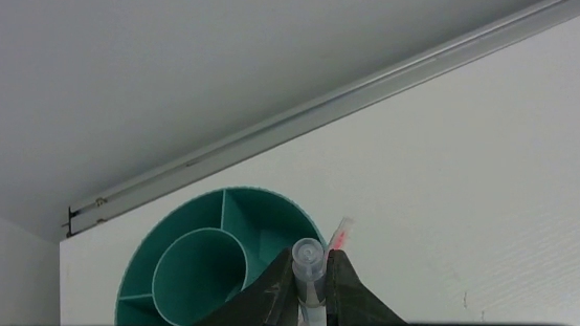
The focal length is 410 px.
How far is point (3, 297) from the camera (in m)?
0.439
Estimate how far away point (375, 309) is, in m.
0.090
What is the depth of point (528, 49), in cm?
40.7
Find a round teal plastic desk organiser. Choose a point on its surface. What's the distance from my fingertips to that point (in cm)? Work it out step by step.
Where the fingertips would meet: pixel (312, 259), depth ≈ 14.9 cm
Round teal plastic desk organiser: pixel (213, 245), depth ≈ 27.1 cm
Forward = object depth - fingertip depth = 27.1 - 14.9 = 12.2 cm
Right of the fingertips ≈ -7.1 cm
Down from the fingertips ≈ 0.5 cm
Straight-line distance = sqrt(forward^2 + right^2 + down^2) = sqrt(12.2^2 + (-7.1)^2 + 0.5^2) = 14.1 cm
